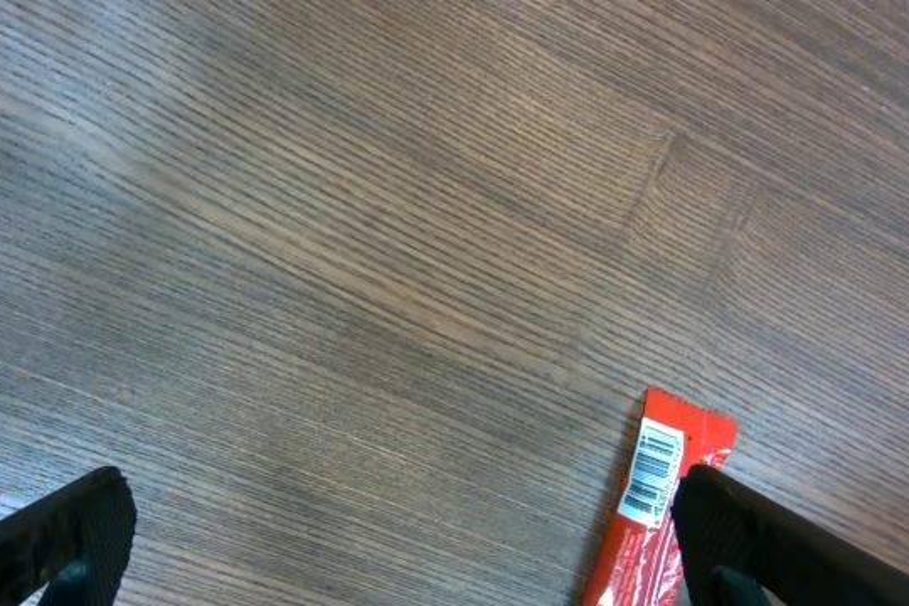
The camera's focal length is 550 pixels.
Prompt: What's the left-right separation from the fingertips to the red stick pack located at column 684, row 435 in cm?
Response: Right 9.2 cm.

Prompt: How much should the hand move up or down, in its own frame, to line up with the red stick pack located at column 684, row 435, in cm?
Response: Down 4.6 cm.

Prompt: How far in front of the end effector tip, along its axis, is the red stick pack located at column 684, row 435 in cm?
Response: 7.2 cm.

